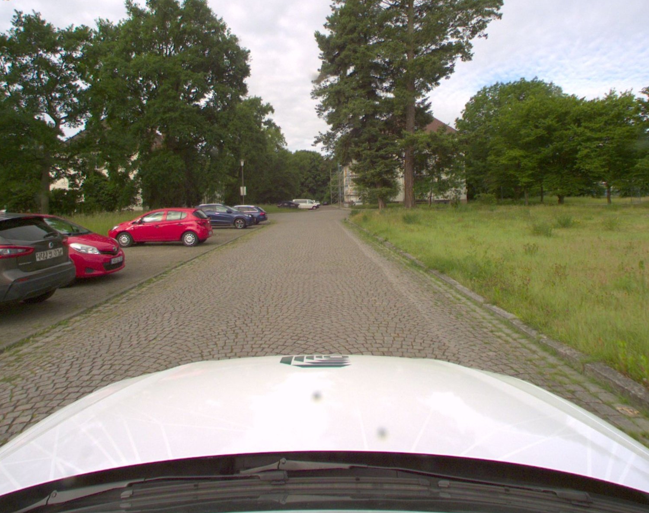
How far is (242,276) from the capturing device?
879 centimetres

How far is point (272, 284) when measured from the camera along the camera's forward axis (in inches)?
311

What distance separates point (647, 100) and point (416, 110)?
16.7 m

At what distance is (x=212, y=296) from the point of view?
7089mm

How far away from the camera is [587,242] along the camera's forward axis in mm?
12605

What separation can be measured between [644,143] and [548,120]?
32.2ft

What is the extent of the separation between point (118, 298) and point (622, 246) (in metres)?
12.2

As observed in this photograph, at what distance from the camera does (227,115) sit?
1961 inches

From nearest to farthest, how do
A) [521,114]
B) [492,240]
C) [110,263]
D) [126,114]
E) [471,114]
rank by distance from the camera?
[110,263] → [492,240] → [521,114] → [126,114] → [471,114]

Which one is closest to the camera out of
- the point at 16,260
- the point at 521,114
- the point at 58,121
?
the point at 16,260

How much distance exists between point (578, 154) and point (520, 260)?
35553mm

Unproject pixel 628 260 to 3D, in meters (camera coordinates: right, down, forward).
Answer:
(6.54, 0.03, 9.43)

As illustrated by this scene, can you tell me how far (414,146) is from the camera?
32471mm

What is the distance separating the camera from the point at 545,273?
757 cm

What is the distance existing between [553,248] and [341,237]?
8.92 m

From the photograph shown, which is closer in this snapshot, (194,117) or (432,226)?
(432,226)

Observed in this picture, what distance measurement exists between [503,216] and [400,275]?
65.7ft

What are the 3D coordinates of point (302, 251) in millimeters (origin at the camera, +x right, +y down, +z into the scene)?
(-711, -168, 12934)

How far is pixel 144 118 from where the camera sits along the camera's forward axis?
4221 centimetres

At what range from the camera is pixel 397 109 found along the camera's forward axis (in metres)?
33.5

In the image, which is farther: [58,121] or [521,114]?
[521,114]

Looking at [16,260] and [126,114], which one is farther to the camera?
[126,114]

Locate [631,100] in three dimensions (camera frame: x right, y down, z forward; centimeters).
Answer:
(2571, -1293, 3471)
